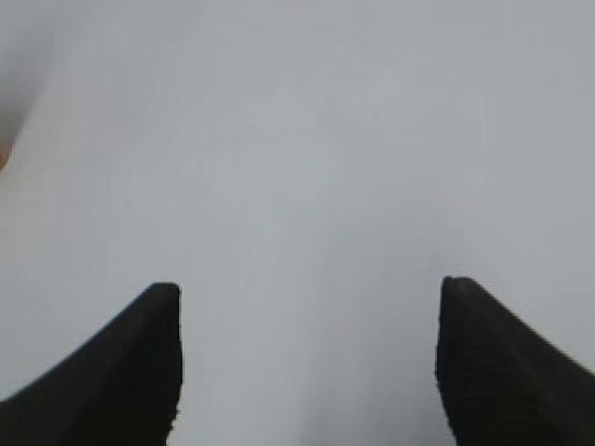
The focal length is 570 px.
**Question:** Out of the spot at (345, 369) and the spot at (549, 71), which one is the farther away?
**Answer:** the spot at (549, 71)

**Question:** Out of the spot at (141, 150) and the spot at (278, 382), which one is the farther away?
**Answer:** the spot at (141, 150)

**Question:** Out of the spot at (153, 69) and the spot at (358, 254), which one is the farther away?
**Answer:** the spot at (153, 69)

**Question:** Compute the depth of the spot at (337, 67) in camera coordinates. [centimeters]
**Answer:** 53 centimeters

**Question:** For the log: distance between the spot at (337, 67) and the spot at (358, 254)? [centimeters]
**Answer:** 21 centimeters

